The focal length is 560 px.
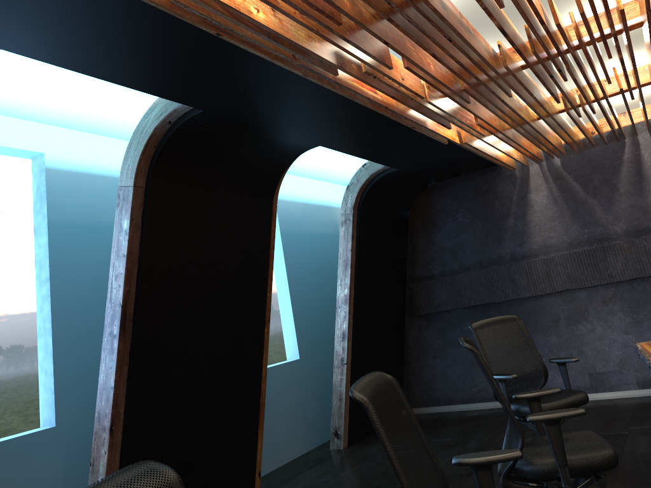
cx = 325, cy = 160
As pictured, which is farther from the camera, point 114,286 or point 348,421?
point 348,421

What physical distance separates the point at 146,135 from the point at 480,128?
3.12 meters

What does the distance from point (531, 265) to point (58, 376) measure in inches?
219

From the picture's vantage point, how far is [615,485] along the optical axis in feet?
12.9

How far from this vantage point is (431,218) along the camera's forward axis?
805 centimetres

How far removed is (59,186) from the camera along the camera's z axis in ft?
16.1

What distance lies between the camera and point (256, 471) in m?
5.17

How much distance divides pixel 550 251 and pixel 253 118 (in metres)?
4.70

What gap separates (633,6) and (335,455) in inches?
211

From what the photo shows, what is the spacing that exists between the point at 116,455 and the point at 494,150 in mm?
4870

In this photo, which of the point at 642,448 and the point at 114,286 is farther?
the point at 642,448

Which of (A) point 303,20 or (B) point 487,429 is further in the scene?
(B) point 487,429

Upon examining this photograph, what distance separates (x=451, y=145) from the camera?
6095 millimetres

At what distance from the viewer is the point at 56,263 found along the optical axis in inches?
184

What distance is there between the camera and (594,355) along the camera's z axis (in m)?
6.72

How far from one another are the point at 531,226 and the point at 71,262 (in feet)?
18.0

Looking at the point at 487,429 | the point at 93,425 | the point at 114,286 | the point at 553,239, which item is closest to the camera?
the point at 114,286

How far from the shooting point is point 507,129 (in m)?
5.74

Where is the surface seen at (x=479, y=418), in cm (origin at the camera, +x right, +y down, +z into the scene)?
(188, 314, 678)

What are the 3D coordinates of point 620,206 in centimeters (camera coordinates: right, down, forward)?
(359, 57, 679)

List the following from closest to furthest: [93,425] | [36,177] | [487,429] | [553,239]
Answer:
[93,425] < [36,177] < [487,429] < [553,239]

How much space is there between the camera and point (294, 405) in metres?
6.71

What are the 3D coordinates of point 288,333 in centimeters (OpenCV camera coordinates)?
(-48, 224, 721)
